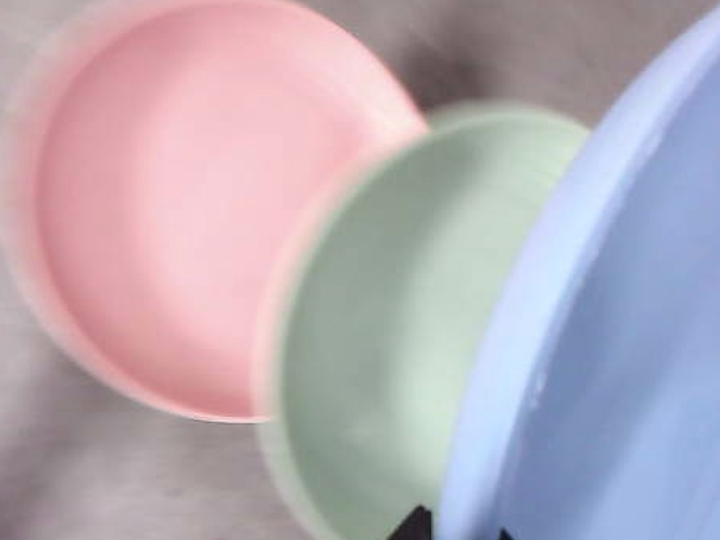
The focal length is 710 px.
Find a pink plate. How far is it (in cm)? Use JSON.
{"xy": [183, 133], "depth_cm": 35.7}
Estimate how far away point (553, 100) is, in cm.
39.9
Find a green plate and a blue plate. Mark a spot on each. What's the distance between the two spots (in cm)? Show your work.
Green plate: at (400, 281), depth ≈ 28.5 cm
Blue plate: at (703, 384), depth ≈ 19.0 cm
Difference across the image ≈ 9.5 cm
Depth difference = 28.5 − 19.0 = 9.5 cm
Total distance = √(difference across the image² + depth difference²) = √(9.5² + 9.5²) = 13.4 cm
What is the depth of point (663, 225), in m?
0.157
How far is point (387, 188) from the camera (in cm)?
26.0
